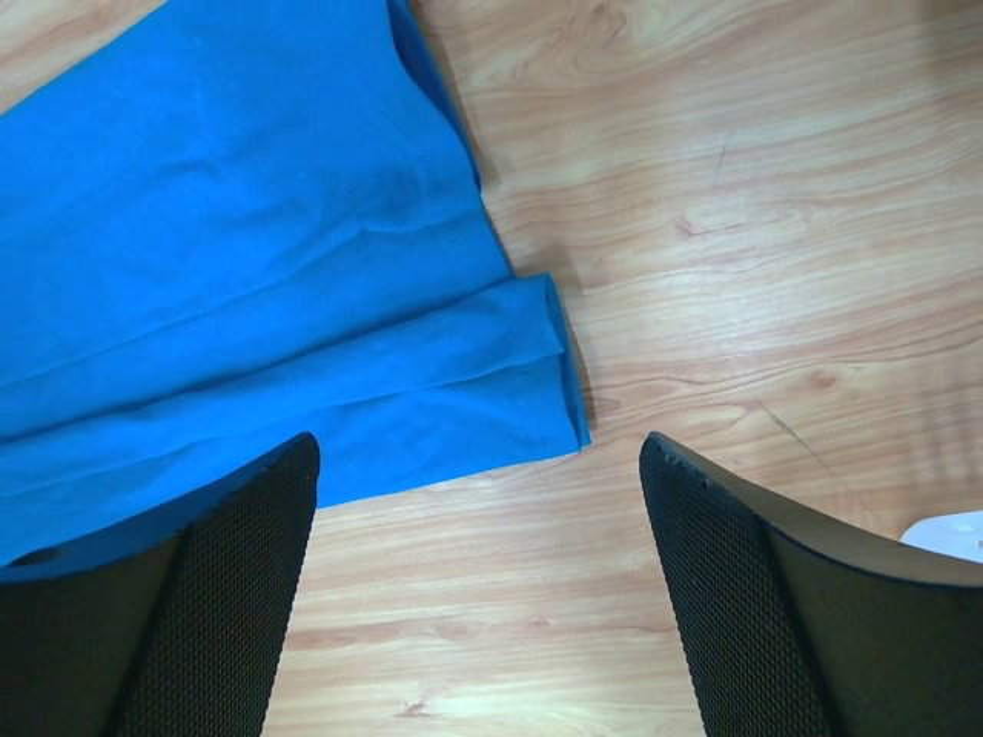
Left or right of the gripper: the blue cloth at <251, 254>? The blue cloth at <251, 254>? left.
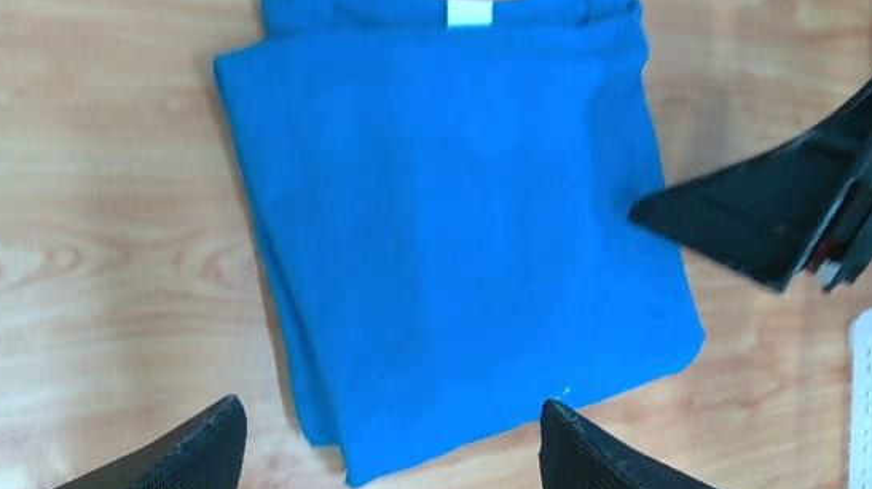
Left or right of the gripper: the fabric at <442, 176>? The fabric at <442, 176>? right.
